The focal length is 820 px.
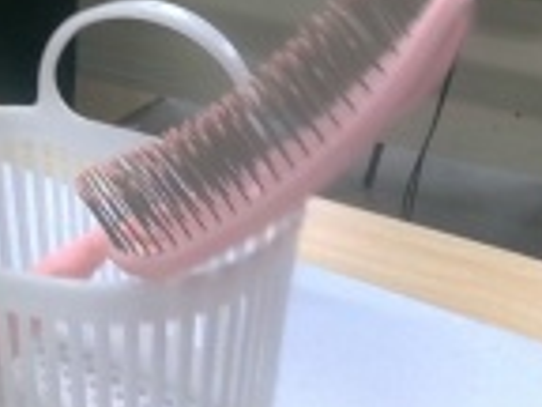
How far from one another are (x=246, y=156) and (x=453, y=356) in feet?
0.58

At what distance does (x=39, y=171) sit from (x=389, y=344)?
6.14 inches

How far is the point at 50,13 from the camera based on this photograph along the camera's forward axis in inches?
52.94

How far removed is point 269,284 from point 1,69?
51.98 inches

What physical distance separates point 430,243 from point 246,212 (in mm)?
283

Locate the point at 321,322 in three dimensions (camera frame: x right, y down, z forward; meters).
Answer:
(0.021, 0.049, 0.353)

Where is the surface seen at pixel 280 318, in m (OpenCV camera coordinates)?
(0.003, 0.035, 0.257)

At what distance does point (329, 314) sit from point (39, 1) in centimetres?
113.8

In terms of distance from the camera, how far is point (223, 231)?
196 mm

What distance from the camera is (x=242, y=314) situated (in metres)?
0.23

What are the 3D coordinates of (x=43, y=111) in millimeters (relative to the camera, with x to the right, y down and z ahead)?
(-83, -34, 294)

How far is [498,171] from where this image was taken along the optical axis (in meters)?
1.50

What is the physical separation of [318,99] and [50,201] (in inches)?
6.07

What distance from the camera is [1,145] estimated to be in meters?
0.30

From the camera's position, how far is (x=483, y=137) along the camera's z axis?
148.1 centimetres

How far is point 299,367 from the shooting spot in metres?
0.33

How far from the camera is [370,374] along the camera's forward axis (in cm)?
32.4

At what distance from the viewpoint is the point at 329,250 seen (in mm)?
441
